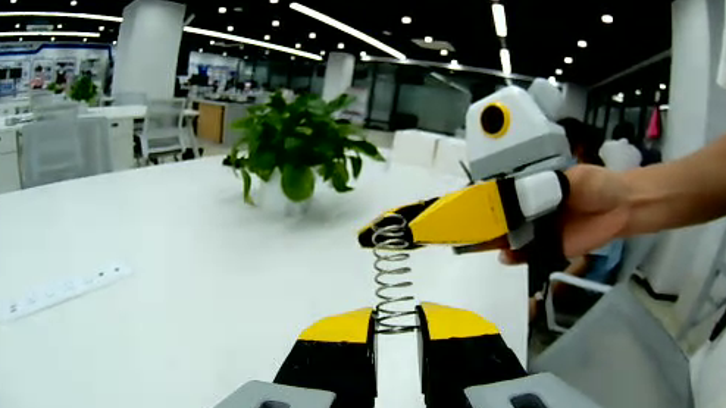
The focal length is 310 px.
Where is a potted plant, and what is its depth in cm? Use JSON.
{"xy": [294, 140], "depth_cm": 61.3}
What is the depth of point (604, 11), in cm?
303.5
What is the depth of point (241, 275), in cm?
45.0
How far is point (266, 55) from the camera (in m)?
5.728
